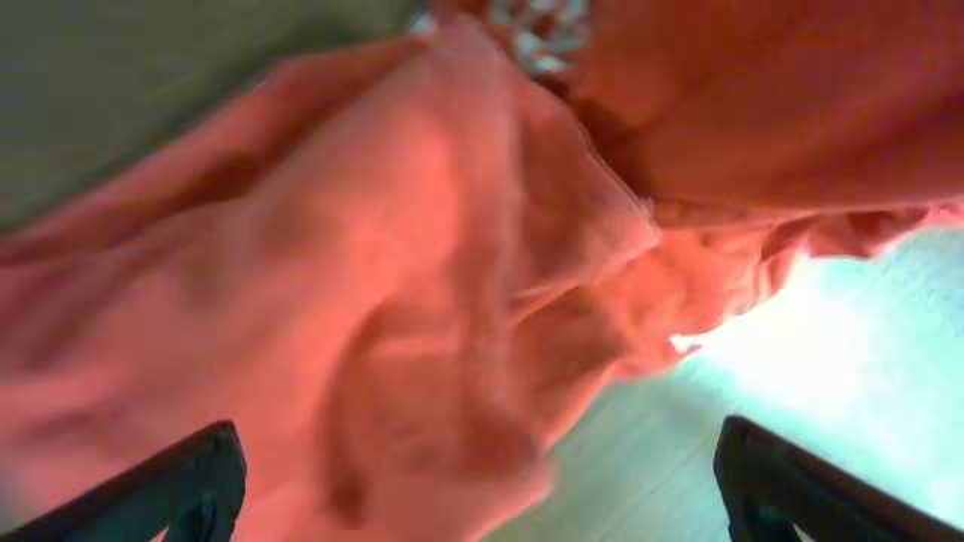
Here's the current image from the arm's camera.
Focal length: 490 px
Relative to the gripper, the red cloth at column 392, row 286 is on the left.
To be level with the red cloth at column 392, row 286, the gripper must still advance 7.6 centimeters.
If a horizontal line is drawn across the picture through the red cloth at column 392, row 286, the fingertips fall below it.
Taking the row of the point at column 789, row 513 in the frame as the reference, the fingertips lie above it.
